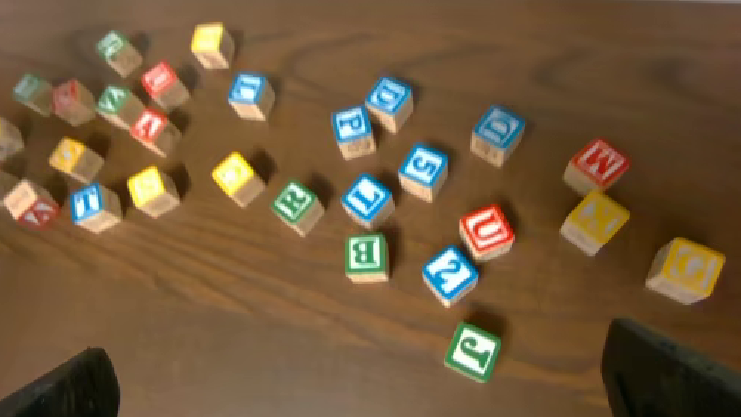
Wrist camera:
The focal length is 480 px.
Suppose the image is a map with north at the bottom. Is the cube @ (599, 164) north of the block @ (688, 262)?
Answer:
no
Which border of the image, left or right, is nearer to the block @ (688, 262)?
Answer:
right
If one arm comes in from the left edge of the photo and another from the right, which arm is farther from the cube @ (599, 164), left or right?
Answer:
left
